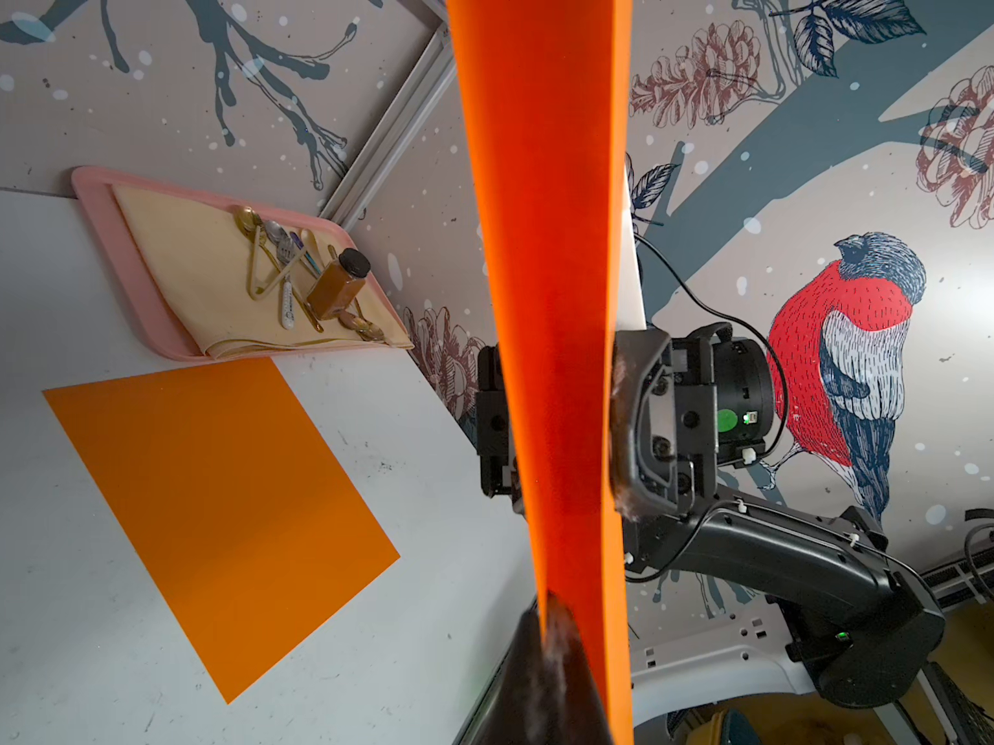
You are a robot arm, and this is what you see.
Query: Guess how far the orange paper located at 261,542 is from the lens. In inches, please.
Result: 17.0 in.
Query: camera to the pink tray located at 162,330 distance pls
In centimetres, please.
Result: 47.3 cm.
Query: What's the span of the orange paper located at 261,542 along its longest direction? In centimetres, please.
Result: 29.2 cm.
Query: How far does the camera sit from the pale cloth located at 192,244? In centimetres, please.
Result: 56.0 cm.
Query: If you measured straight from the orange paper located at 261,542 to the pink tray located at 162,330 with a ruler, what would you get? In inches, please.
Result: 9.7 in.
